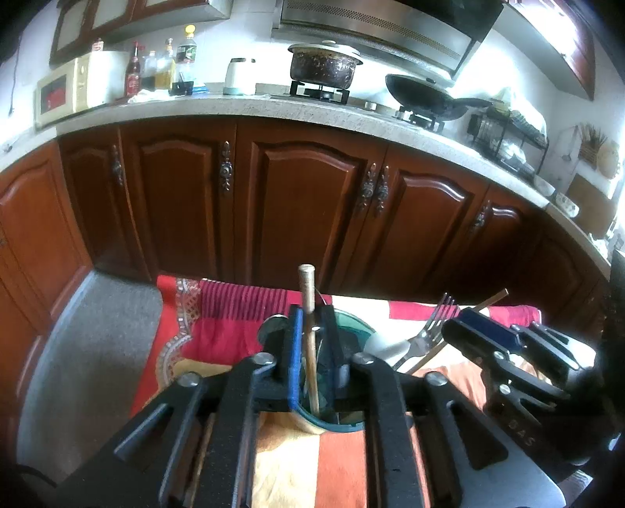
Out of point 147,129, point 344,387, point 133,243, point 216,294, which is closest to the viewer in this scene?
point 344,387

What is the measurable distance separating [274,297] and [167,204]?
57.1cm

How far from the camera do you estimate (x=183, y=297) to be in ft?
1.11

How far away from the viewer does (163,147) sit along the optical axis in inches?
21.71

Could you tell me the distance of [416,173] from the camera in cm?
61.6

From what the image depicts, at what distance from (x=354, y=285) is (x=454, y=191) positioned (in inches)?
19.71

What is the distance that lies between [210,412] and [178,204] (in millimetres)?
756

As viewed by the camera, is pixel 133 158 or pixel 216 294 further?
pixel 133 158

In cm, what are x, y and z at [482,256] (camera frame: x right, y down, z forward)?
(71.2, 0.4, 80.3)

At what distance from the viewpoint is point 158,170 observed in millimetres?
596

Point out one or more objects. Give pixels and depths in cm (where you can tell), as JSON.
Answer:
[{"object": "wooden chopstick", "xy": [309, 309], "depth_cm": 12.0}, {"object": "fork", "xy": [434, 324]}, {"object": "cup", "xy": [344, 424]}]

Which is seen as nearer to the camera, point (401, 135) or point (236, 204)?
point (401, 135)

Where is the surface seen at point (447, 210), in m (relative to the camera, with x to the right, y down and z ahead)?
(0.455, -0.148, 0.687)

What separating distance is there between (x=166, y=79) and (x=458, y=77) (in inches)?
50.95

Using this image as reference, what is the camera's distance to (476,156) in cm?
57.9

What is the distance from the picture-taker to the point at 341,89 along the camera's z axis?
2.312 feet

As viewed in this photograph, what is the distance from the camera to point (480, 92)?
0.80m

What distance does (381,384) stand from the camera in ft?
0.21
